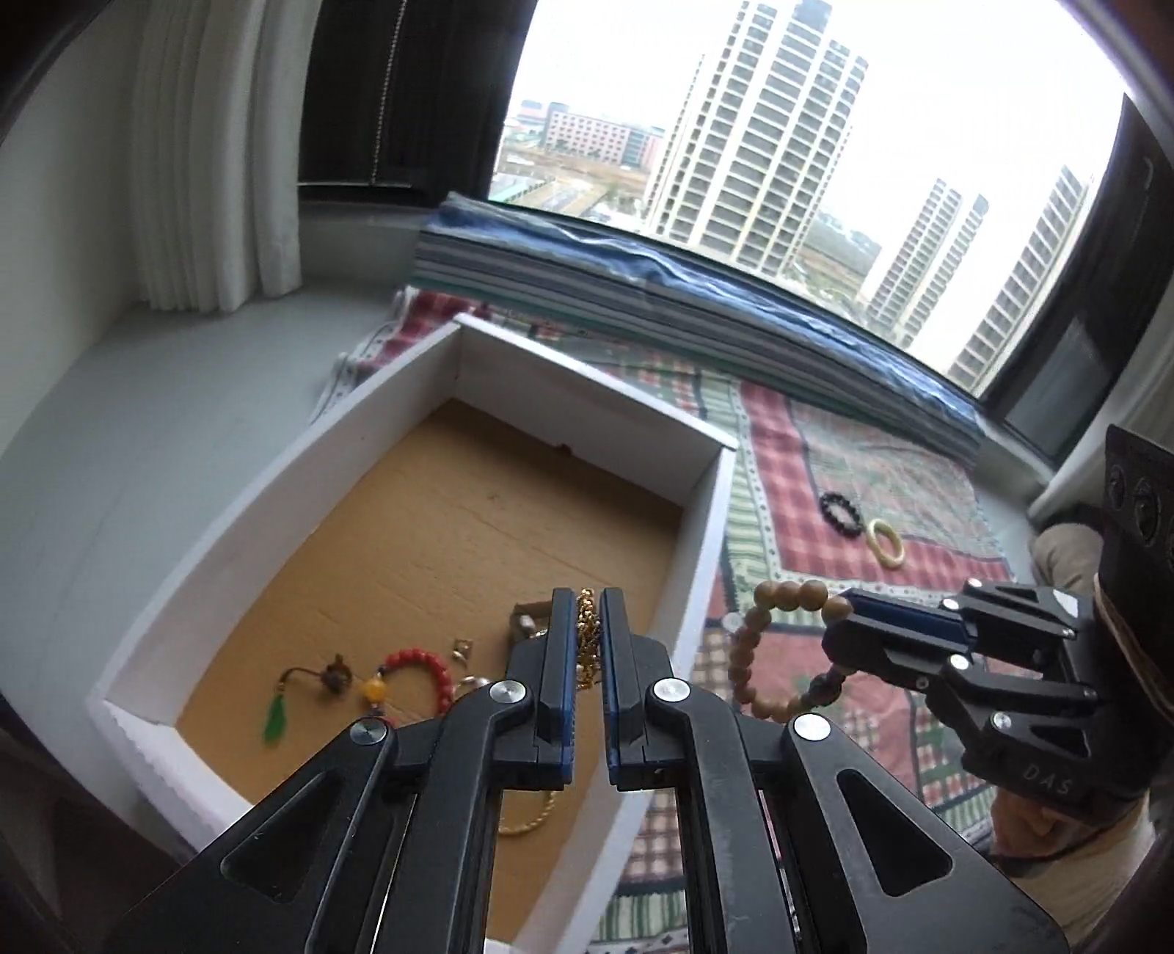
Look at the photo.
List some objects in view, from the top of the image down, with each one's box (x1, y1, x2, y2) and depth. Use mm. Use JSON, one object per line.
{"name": "blue striped fabric", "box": [412, 196, 980, 466], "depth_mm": 608}
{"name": "plaid patchwork cloth", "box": [318, 287, 1010, 954], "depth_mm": 609}
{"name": "white drawer box", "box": [90, 316, 737, 954], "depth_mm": 450}
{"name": "black bead bracelet", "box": [819, 492, 864, 539], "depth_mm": 560}
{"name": "gold bracelet", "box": [866, 519, 905, 570], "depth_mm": 550}
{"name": "red bead bracelet", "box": [361, 648, 454, 719], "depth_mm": 270}
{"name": "green tassel pendant", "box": [263, 691, 287, 745], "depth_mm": 234}

